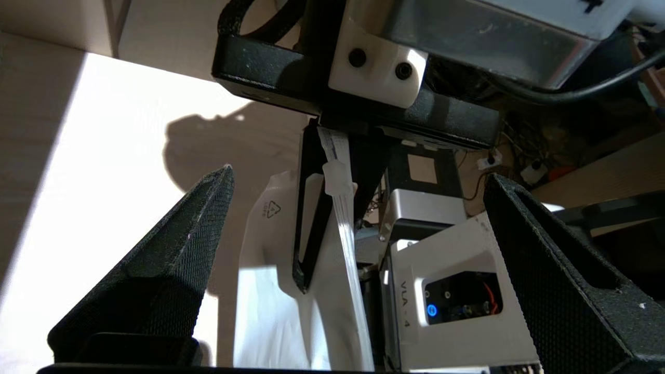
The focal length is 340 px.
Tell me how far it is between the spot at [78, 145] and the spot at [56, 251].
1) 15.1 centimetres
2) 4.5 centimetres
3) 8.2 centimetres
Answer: 3
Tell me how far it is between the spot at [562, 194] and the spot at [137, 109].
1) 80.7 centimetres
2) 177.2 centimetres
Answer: 2
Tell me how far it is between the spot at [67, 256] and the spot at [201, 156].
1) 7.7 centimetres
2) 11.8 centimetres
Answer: 2
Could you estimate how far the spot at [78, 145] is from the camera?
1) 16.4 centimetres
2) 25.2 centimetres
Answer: 2
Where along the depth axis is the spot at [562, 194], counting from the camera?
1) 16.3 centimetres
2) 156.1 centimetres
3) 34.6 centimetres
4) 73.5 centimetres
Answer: 2
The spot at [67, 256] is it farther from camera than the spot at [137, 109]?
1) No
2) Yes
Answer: 1
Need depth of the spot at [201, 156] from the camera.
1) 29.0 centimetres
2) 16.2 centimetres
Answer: 1
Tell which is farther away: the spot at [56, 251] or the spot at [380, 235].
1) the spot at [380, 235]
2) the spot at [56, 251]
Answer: 1
